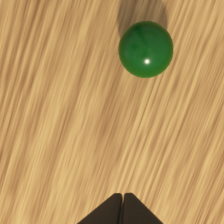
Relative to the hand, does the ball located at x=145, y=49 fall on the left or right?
right
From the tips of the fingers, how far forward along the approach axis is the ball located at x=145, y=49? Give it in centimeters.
8.2 cm
